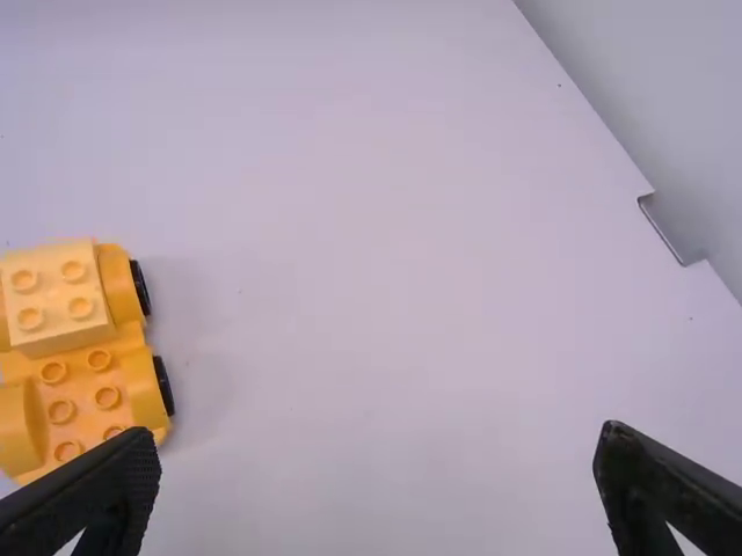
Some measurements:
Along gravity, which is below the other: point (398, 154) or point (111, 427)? Point (398, 154).
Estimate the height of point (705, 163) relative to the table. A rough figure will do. 3 cm.
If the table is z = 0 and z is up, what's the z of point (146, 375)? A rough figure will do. 3 cm.
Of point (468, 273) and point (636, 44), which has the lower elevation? Point (468, 273).
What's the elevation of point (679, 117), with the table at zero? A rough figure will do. 4 cm.
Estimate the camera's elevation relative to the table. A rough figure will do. 22 cm.
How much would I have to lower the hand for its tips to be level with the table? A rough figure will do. 13 cm.
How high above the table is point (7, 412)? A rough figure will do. 3 cm.
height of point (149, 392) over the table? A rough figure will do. 3 cm.
